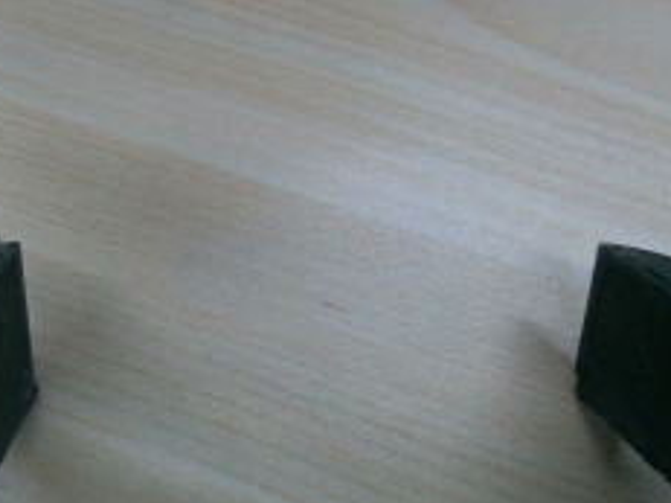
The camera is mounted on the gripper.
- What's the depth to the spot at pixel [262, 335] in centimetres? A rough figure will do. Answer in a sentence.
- From the look of it, the spot at pixel [262, 335] is 10 centimetres from the camera.
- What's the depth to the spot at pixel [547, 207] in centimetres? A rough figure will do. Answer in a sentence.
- From the look of it, the spot at pixel [547, 207] is 12 centimetres from the camera.
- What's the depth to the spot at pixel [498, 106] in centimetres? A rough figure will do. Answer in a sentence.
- From the look of it, the spot at pixel [498, 106] is 13 centimetres from the camera.
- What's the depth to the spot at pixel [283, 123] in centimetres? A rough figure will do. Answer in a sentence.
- From the look of it, the spot at pixel [283, 123] is 12 centimetres from the camera.
